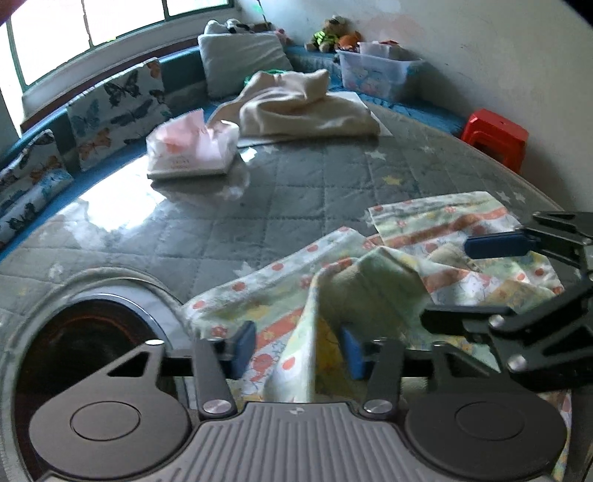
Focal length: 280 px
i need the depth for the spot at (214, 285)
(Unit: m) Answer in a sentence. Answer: The z-distance from the camera to the spot at (214, 285) is 0.220 m.
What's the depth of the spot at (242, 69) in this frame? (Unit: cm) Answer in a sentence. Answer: From the lens, the spot at (242, 69) is about 140.9 cm away.
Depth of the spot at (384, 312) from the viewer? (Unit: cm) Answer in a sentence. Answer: The distance from the camera to the spot at (384, 312) is 17.1 cm.
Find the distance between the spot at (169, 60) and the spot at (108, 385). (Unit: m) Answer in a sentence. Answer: A straight line from the spot at (169, 60) to the spot at (108, 385) would be 1.836 m long.
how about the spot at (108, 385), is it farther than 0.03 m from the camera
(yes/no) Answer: yes
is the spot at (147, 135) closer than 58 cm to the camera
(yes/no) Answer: no
